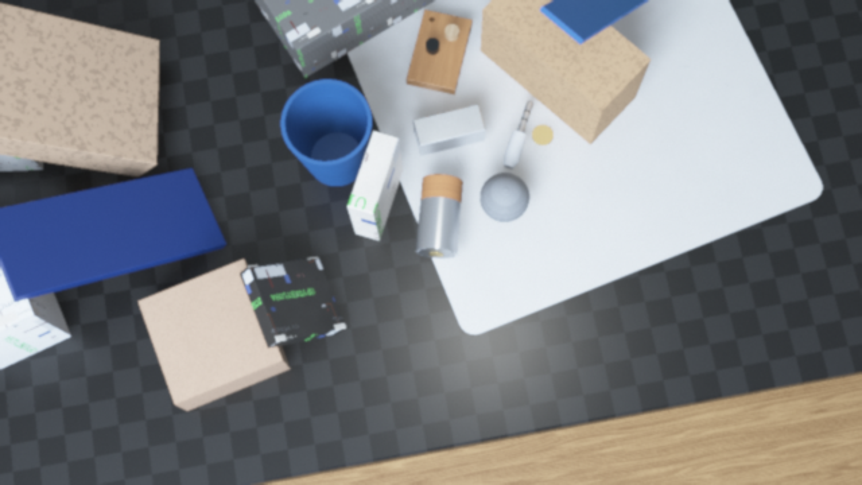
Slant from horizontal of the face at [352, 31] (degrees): 90
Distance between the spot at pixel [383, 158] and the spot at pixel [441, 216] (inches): 2.8
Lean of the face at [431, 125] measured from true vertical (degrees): 90
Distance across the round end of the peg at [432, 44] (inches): 0.5
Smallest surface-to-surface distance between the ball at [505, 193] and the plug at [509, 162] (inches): 0.5
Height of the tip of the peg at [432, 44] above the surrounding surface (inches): 0.3
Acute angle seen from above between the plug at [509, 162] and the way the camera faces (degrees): 23
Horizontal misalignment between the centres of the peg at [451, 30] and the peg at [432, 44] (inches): 0.8
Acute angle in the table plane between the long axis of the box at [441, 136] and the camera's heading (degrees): 80
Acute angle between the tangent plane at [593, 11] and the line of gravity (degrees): 54
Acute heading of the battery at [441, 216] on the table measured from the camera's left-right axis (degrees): 85
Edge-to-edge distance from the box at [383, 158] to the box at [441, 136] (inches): 0.7
